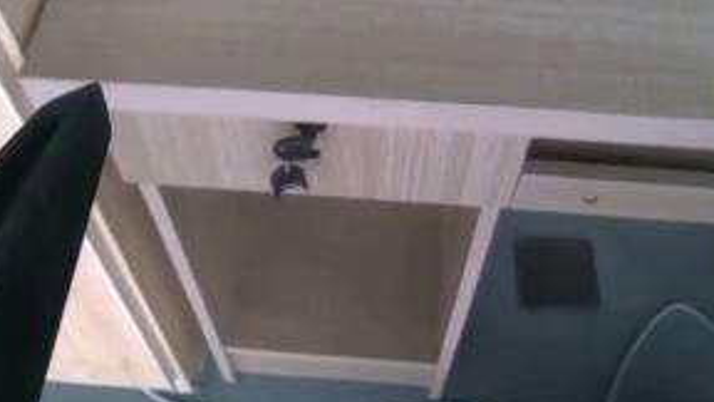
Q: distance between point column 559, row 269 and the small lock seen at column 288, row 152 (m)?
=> ~0.705m.
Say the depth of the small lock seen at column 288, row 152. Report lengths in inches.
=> ~19.0in.
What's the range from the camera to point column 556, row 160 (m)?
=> ~0.534m.
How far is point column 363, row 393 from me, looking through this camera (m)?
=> ~1.021m.
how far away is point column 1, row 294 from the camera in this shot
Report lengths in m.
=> ~0.093m.
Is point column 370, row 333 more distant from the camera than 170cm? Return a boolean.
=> False
